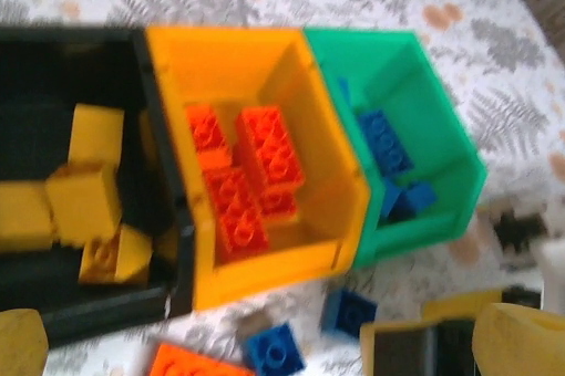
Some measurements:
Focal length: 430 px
If the robot turns its camera a little to the left, does the smooth-sided yellow block at x=14, y=222 move toward the middle of the view?
Yes
If the gripper's lateral error is its position minus the smooth-sided yellow block at x=14, y=222's, with leftward positive in the camera view, is that error positive or negative?
Negative
Swinging the camera to the left, is the black container at x=1, y=87 lost from view later or earlier than the middle of the current shot?
Later
Would a rule saying the gripper must be to the left of the yellow-orange lego at x=83, y=196, in the camera's view, be satisfied?
No
Looking at this photo's reflection in a mirror, which side of the picture is the yellow-orange lego at x=83, y=196 on, right or left?
Right
